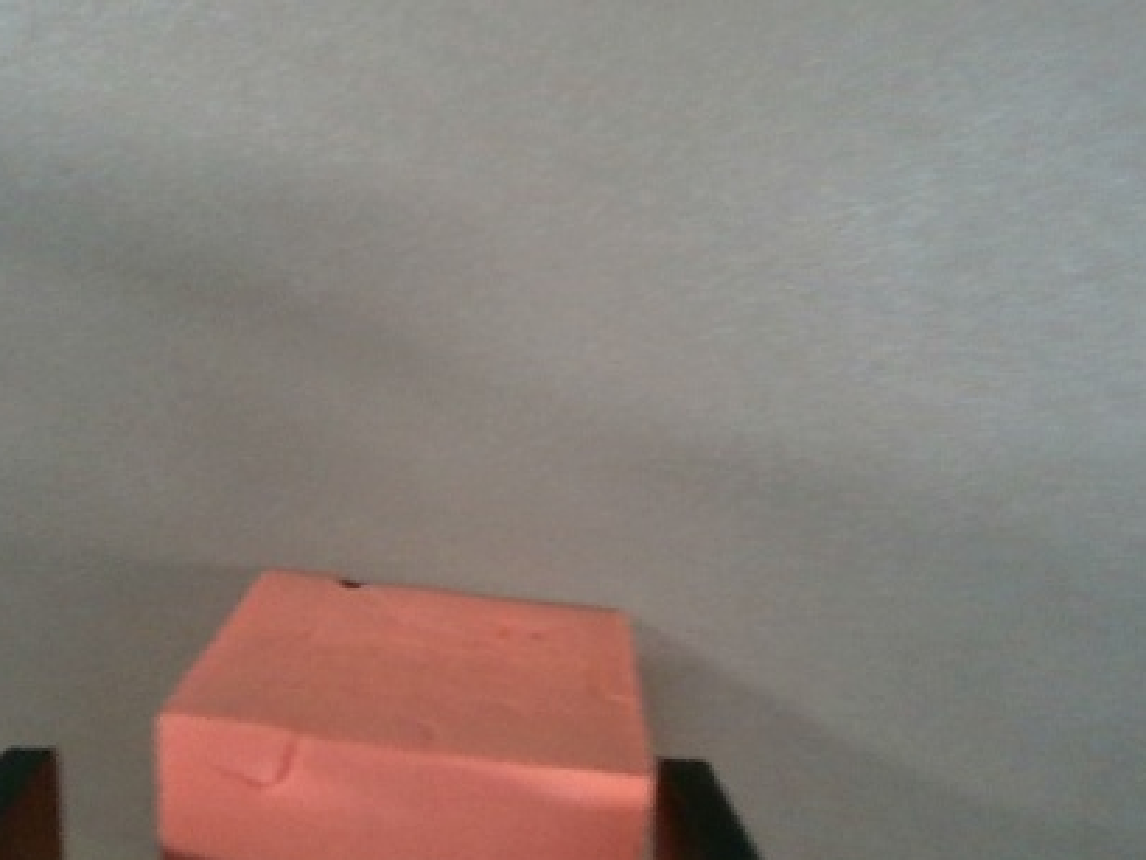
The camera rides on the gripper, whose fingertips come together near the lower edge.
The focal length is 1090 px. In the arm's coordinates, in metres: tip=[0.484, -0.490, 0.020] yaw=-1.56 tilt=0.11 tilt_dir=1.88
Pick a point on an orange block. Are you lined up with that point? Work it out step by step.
Orange block: at (393, 838)
Going straight down, the gripper lands at: (358, 825)
Error right in the picture ≈ 0.010 m
Error up in the picture ≈ 0.016 m
Picture right, in the arm's axes = (cos(yaw), sin(yaw)) = (cos(-1.56), sin(-1.56)) = (0.011, -1.000)
Picture up, in the arm's axes = (-sin(yaw), cos(yaw)) = (1.000, 0.011)
Move = error right · picture right + error up · picture up = 0.010 · (0.011, -1.000) + 0.016 · (1.000, 0.011) = (0.016, -0.010) m
Goal = tip + move = (0.484, -0.490) + (0.016, -0.010) = (0.500, -0.500) m
Length of the move = √(0.016² + (-0.010)²) = 0.019 m
Lined up (within 0.02 m)? 0.019 < 0.02, so yes
